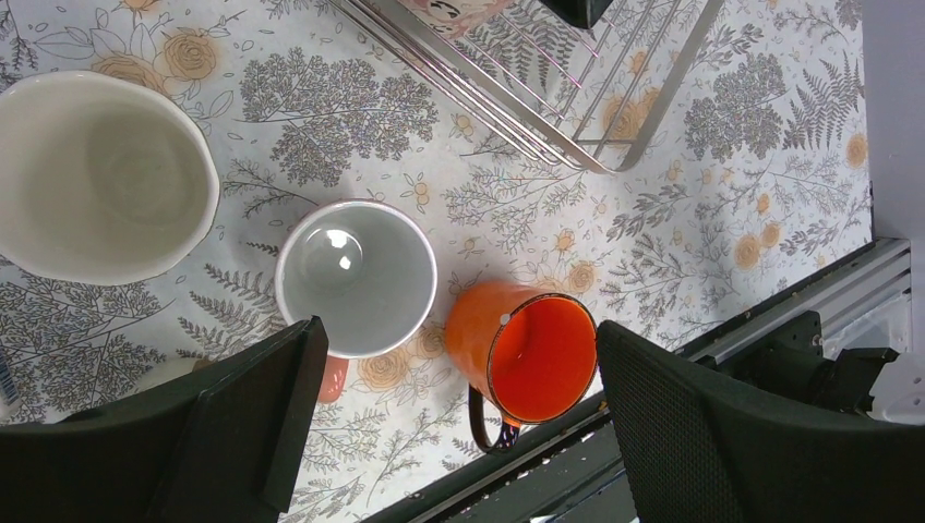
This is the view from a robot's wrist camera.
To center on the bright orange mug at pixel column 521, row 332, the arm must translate right.
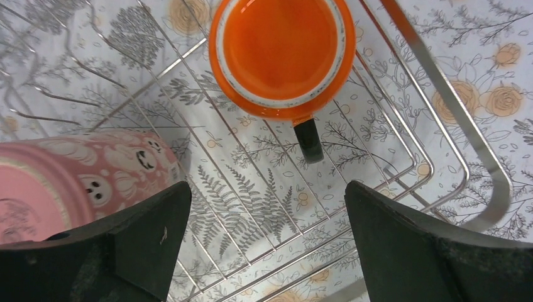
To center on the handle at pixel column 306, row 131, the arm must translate right.
